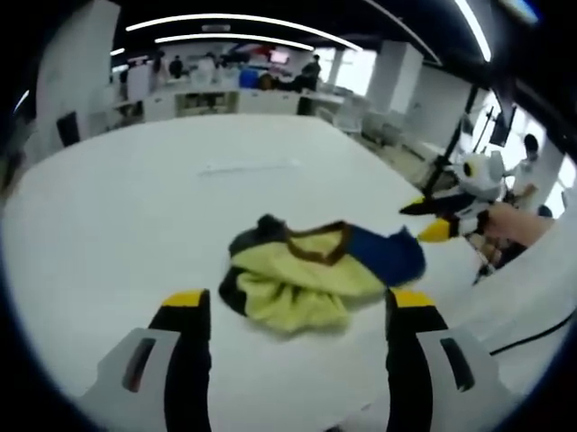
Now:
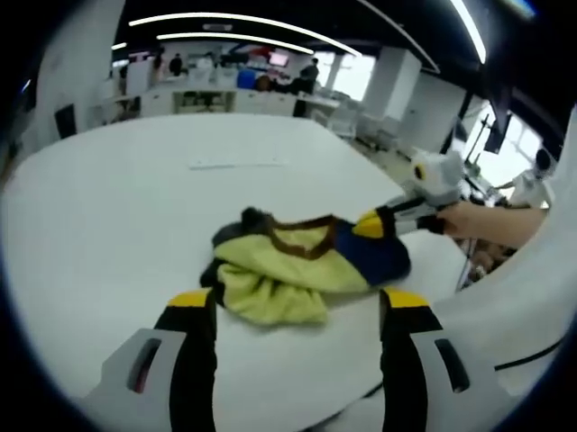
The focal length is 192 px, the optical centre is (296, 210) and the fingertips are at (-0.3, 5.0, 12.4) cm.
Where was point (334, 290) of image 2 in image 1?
[354, 293]
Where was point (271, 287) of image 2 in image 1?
[292, 294]
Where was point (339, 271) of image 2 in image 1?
[356, 275]
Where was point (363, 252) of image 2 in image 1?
[378, 255]
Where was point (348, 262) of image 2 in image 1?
[363, 266]
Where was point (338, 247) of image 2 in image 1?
[353, 252]
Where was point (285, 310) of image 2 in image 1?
[307, 315]
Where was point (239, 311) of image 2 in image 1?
[261, 319]
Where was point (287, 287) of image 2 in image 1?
[308, 293]
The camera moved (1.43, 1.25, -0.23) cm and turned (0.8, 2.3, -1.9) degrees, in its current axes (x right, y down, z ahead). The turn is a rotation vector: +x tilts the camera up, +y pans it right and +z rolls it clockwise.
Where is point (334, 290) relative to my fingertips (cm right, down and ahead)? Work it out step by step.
Match in image 1: (354, 293)
Lens distortion: small
Without the rotation = (354, 293) rotated by (-0.8, -2.3, 1.9) degrees = (343, 297)
Shift in x = 343 - 334 = 9 px, too small to triangulate
Depth ≈ 25.1 cm
Right of the camera ≈ 5.4 cm
Down from the camera ≈ 11.2 cm
From the fingertips = (right, down, depth) - fingertips = (5.4, 11.2, 25.1) - (-0.3, 5.0, 12.4) = (5.7, 6.2, 12.7) cm
Is that point where the fingertips would close? no
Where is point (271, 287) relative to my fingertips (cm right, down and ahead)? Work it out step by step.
Match in image 1: (292, 294)
Lens distortion: too large to triangulate
Depth ≈ 23.6 cm
Right of the camera ≈ -3.2 cm
Down from the camera ≈ 10.1 cm
From the fingertips = (right, down, depth) - fingertips = (-3.2, 10.1, 23.6) - (-0.3, 5.0, 12.4) = (-2.9, 5.1, 11.2) cm
Is that point where the fingertips would close? no
